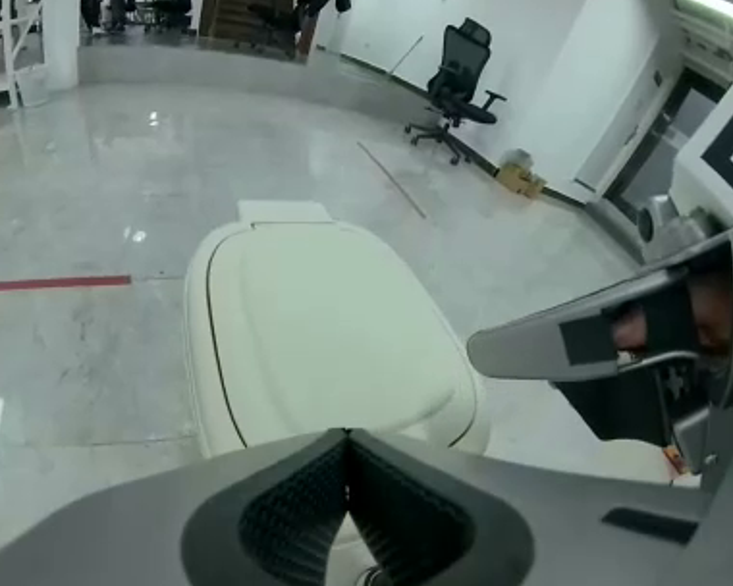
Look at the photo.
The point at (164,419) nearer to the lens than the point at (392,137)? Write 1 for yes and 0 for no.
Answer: 1
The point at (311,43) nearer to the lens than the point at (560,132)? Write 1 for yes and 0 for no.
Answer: 0
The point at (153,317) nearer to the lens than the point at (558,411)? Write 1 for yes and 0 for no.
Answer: 1
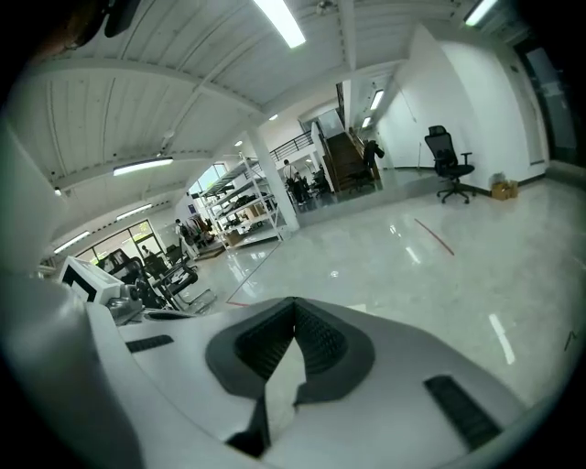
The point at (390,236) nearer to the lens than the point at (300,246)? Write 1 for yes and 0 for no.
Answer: 1
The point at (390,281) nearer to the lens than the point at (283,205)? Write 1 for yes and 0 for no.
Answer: 1
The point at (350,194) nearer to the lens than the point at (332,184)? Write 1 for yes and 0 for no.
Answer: 1
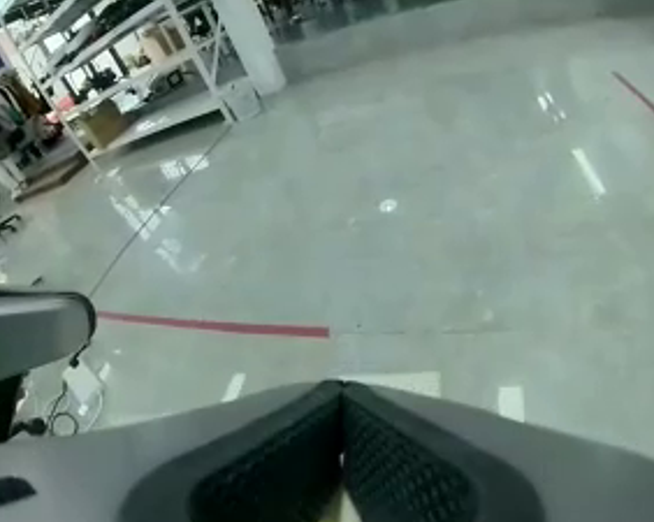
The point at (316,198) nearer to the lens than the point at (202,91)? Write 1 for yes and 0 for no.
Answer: 1
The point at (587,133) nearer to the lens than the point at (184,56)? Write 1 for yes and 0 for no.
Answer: 1
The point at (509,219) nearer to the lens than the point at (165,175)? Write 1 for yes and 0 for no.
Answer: 1
